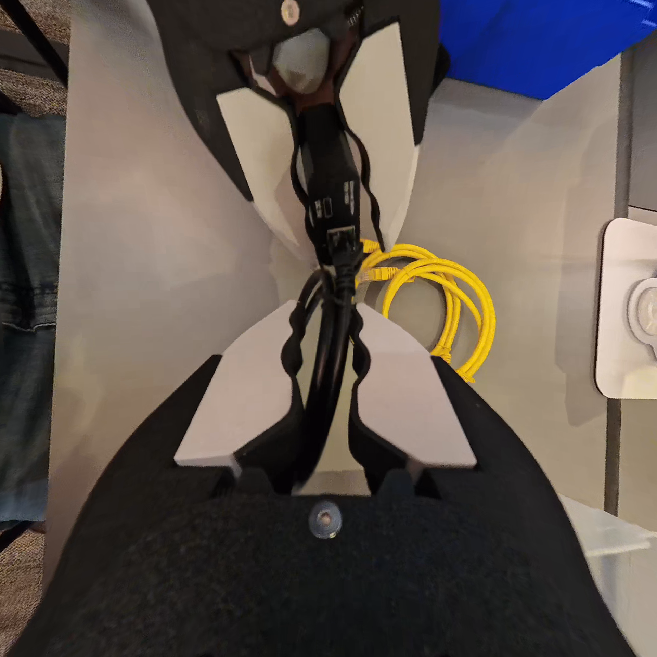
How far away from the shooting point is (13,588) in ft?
2.455

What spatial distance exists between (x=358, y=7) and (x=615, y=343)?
44.7cm

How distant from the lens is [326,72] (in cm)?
12.7

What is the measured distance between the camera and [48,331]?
263 millimetres

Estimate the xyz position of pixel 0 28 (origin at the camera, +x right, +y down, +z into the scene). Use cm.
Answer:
(-89.6, -81.9, 75.3)

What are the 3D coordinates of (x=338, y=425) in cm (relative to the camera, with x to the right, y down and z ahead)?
(0.9, 9.3, 26.2)

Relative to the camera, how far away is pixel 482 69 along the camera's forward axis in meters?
0.277

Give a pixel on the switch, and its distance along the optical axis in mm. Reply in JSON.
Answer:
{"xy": [327, 178], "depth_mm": 115}

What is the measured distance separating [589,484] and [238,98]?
0.511 metres

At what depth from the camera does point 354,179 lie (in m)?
0.116

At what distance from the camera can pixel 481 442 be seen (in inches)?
2.61

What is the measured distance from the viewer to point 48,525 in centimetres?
20.6

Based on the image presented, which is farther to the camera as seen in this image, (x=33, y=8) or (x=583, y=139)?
(x=33, y=8)

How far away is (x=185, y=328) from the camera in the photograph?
0.753 ft

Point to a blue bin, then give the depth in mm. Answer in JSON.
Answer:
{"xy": [533, 42], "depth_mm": 247}

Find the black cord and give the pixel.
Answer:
(330,355)

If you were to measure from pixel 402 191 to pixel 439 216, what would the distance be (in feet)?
0.593

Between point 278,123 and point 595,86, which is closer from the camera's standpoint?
point 278,123

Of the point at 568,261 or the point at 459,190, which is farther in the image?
the point at 568,261

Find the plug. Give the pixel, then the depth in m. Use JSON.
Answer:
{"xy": [343, 256], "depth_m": 0.126}

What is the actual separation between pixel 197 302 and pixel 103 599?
0.707 feet
